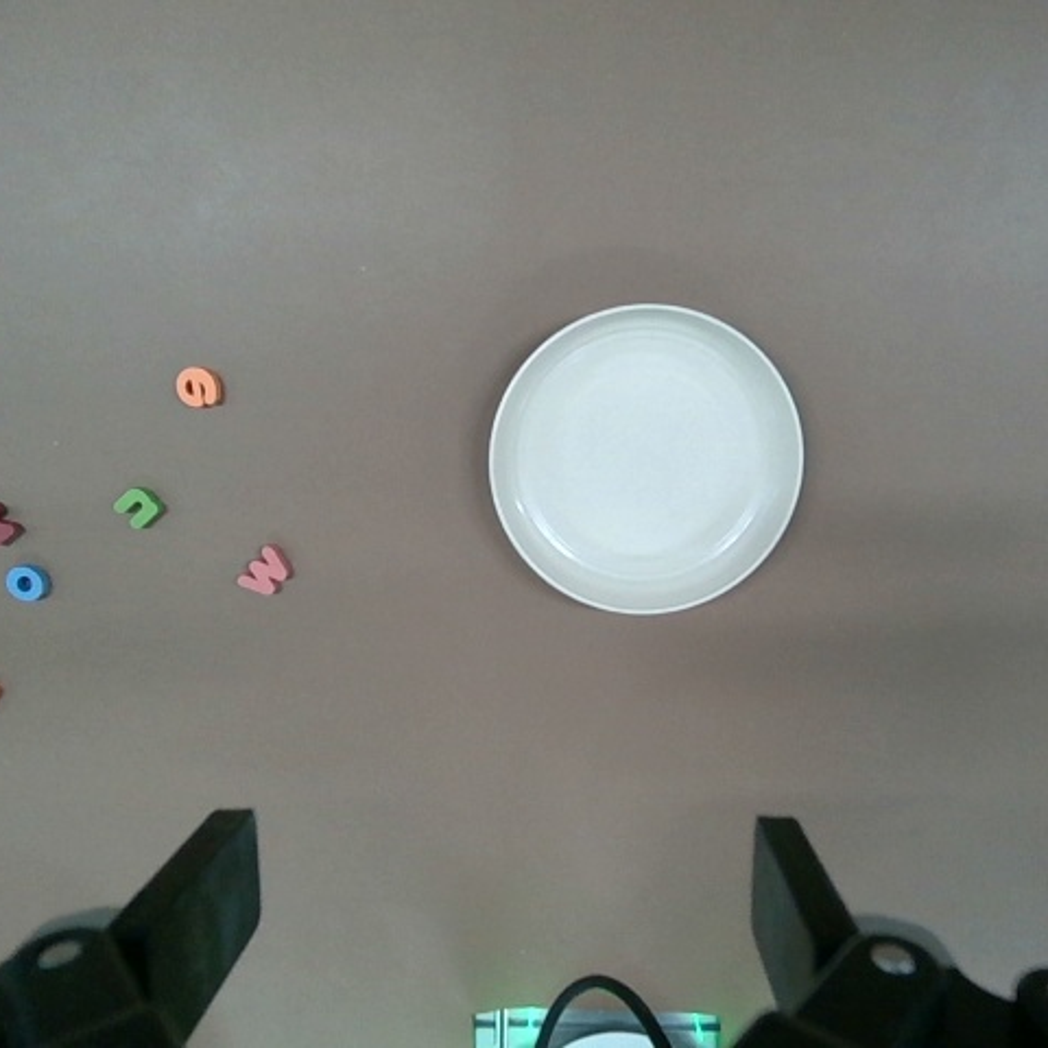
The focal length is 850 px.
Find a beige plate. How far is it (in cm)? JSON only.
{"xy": [645, 459], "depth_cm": 55.5}
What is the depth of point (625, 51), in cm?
50.0
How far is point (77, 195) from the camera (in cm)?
52.1
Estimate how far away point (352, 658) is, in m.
0.594
